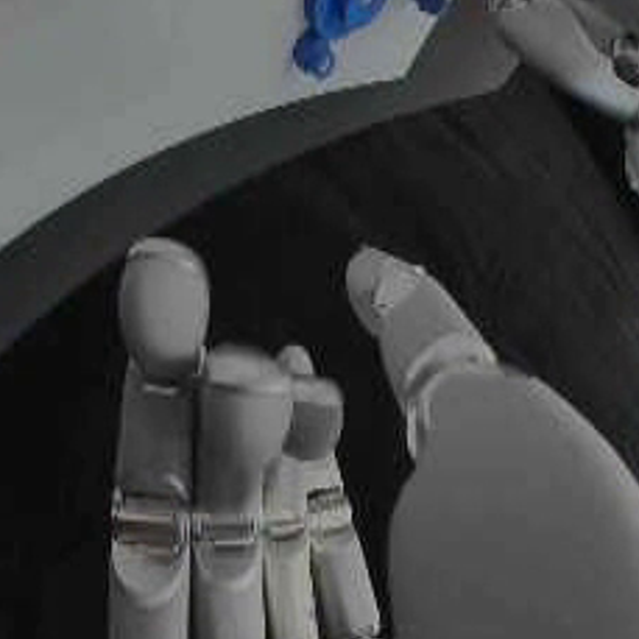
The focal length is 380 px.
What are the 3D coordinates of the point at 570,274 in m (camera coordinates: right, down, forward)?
(0.865, -0.166, 1.142)

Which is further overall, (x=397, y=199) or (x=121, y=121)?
(x=397, y=199)

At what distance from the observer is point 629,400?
105.4 centimetres

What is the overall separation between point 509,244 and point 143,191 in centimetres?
104.2

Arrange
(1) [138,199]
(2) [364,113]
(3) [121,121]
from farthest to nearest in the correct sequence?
(2) [364,113] → (1) [138,199] → (3) [121,121]

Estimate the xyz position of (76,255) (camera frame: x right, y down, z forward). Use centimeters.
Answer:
(-14.3, -3.6, 20.3)

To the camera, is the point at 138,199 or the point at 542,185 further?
the point at 542,185

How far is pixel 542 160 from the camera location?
137.2 centimetres

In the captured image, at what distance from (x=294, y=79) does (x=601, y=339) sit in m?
1.32

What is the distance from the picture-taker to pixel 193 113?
200mm

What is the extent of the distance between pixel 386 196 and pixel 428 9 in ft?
2.08

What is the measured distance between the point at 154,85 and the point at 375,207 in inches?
28.34

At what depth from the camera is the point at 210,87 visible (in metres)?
0.20

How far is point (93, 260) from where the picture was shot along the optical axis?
0.22 m

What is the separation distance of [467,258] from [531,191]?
21.65 inches

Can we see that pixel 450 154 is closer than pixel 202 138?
No

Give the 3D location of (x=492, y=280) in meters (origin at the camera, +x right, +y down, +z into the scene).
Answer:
(0.445, -0.096, 0.923)

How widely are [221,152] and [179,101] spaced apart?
70mm

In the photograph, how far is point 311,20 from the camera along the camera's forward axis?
0.20 m

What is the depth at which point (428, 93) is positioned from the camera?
0.45 m

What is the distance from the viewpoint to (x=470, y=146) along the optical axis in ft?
3.70

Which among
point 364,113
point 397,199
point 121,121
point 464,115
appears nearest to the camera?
point 121,121

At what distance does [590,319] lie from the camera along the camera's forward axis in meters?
1.10
